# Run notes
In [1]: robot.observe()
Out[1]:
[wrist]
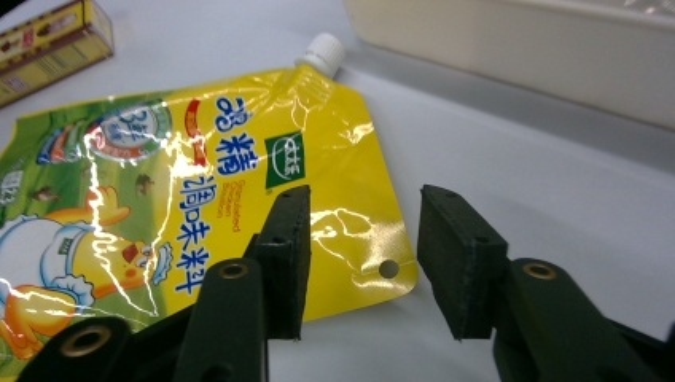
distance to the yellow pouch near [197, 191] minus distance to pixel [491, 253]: 97 mm
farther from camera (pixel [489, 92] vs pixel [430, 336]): pixel [489, 92]
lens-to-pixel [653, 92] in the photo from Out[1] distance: 124 mm
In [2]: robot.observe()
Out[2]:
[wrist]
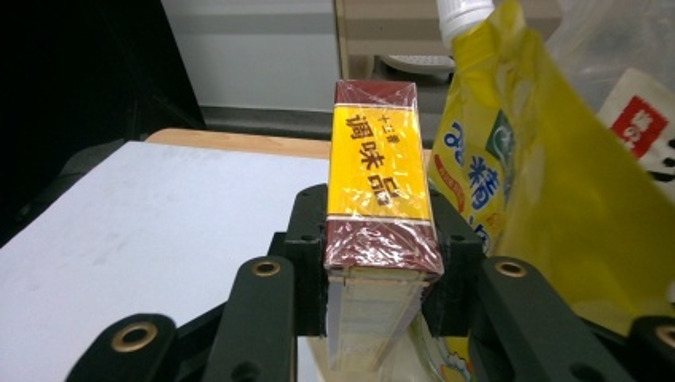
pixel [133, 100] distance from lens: 1277 mm
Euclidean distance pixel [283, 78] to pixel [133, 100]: 577 mm
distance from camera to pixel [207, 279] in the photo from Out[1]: 66 mm
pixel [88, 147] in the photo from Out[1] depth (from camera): 172 mm
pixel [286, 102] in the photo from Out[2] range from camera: 1514 mm
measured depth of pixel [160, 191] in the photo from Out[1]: 168 mm
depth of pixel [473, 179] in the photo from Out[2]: 146 mm
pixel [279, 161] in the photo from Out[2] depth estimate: 410 mm
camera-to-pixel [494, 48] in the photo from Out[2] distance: 117 mm
